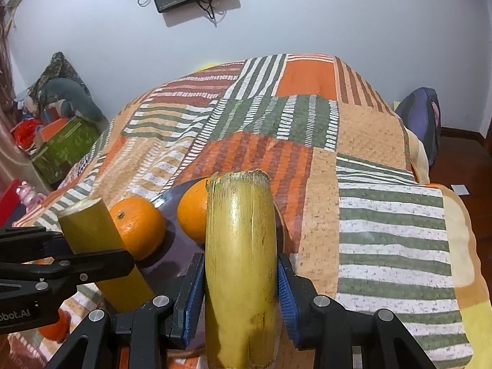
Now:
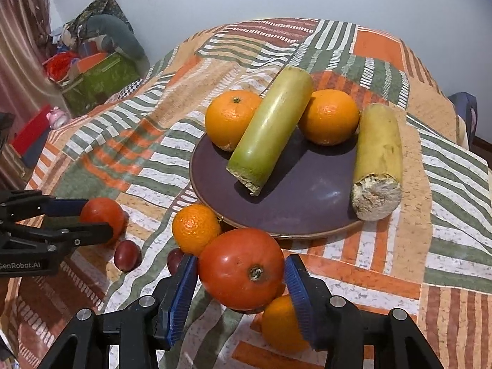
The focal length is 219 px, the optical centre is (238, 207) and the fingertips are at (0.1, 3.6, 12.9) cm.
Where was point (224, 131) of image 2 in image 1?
[125, 243]
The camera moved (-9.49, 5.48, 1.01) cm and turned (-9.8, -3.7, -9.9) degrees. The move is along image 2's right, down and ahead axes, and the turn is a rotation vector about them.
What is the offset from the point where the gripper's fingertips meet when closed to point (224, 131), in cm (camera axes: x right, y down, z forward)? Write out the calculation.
Match in image 1: (125, 243)
Lens distortion: too large to triangulate
Estimated depth: about 18.6 cm
Right of the camera: about -1.2 cm
Down from the camera: about -6.7 cm
Offset = (right, down, depth) - fingertips = (-1.2, -6.7, 18.6) - (0.1, 3.6, 12.9) = (-1.3, -10.3, 5.7) cm
If I closed now, would that point be between the fingertips? no
